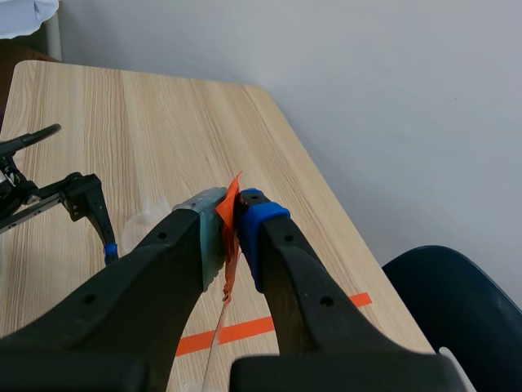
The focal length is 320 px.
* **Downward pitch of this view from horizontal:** 43 degrees
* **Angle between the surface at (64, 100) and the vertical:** 90 degrees
